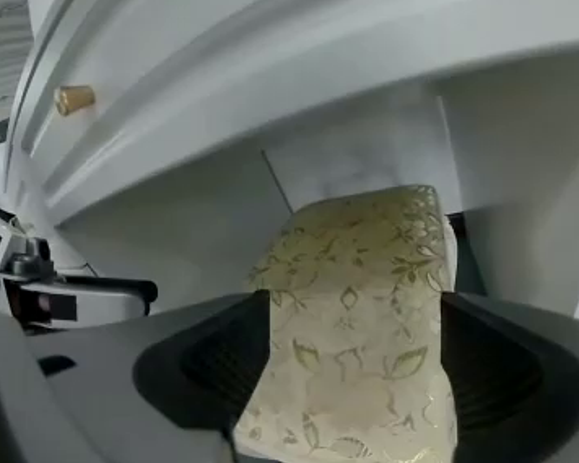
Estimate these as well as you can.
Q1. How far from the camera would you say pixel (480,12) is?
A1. Estimated at 4.9 centimeters.

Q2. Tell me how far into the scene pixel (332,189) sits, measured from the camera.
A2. Roughly 80.2 centimeters from the viewpoint.

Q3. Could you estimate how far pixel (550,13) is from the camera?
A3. I'd estimate 3.4 centimeters.

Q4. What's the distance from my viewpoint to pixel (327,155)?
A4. Approximately 72.6 centimeters.

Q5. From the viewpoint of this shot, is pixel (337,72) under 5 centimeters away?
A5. No

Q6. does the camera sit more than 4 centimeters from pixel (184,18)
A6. Yes

